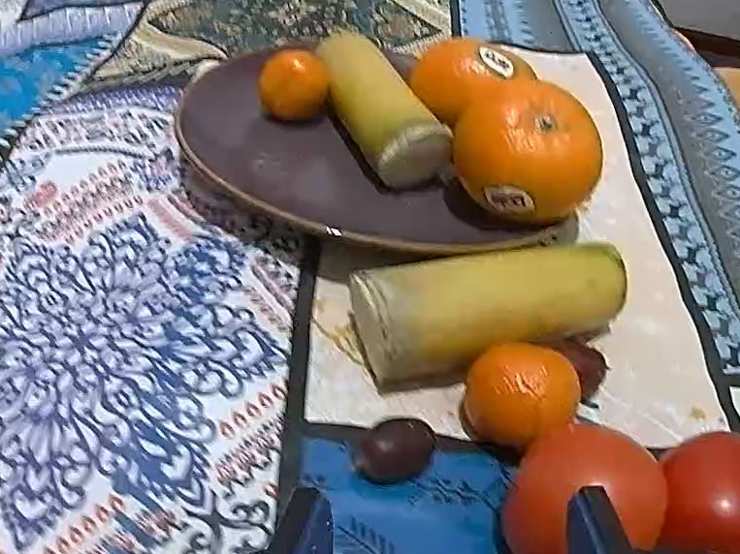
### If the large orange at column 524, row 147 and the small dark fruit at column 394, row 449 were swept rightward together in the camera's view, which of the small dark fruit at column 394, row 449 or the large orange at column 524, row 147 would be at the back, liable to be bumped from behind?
the small dark fruit

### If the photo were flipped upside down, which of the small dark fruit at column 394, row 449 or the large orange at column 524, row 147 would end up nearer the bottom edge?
the large orange

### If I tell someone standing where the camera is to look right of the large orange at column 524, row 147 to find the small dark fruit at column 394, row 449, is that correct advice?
no

